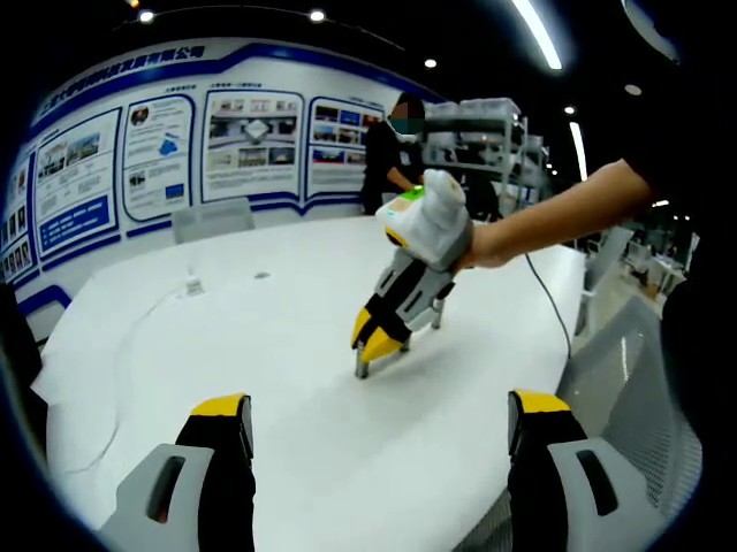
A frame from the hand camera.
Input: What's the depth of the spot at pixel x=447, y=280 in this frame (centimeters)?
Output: Roughly 22.0 cm.
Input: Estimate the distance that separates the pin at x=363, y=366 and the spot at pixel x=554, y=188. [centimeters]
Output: Roughly 511.2 cm.
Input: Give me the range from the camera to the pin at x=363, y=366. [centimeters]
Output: Roughly 27.6 cm.
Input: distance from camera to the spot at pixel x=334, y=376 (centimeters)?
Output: Roughly 28.3 cm.
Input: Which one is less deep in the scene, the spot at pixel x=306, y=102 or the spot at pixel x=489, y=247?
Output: The spot at pixel x=489, y=247.
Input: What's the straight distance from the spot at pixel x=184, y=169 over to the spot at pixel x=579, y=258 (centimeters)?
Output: Roughly 284.3 cm.
